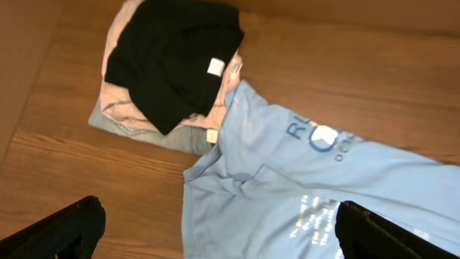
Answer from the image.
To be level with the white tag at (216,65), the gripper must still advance 14.8 in.
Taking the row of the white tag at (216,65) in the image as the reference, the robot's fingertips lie below it.
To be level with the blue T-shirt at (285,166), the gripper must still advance 13.1 in.
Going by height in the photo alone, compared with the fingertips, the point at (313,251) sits lower.
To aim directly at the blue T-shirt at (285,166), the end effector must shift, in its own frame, down.
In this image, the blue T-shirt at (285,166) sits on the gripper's right.
